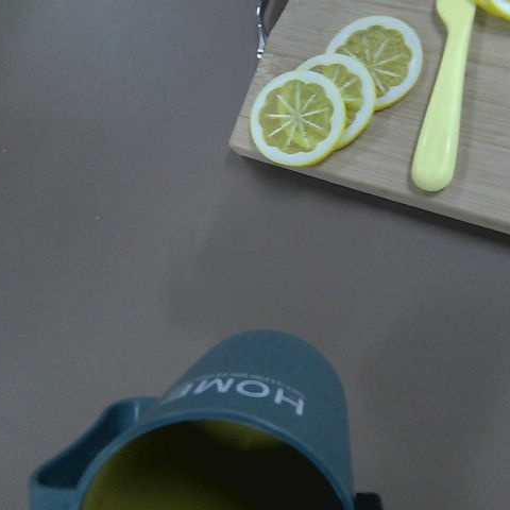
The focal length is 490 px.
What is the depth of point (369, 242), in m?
0.289
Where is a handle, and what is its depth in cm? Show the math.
Pixel: (432, 165)
Opposite edges: (428, 191), (458, 26)
Size in pixels = √((458 - 428)² + (191 - 26)²) = 168 px
True size ≈ 9.6 cm
Distance from the camera = focal length × true size / size in pixels = 490 × 9.6 / 168 = 28.0 cm
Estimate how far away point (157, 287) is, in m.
0.317
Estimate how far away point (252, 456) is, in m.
0.188
